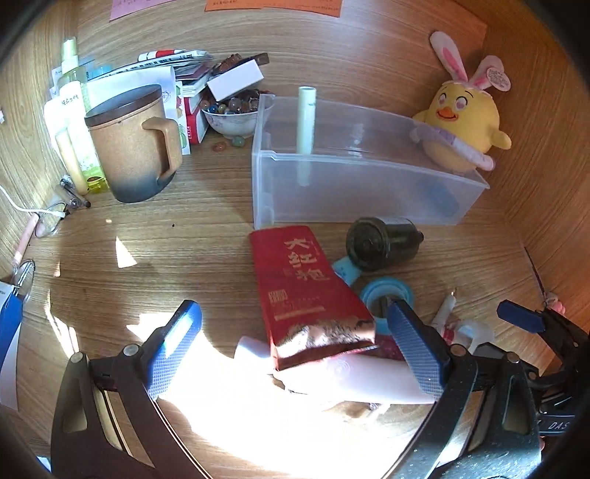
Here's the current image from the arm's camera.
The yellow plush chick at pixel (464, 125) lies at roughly 254 mm from the camera.
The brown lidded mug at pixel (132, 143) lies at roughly 159 mm from the camera.
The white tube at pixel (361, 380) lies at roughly 113 mm from the camera.
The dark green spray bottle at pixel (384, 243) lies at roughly 148 mm from the camera.
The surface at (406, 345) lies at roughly 83 mm from the camera.
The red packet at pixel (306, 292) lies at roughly 131 mm from the camera.
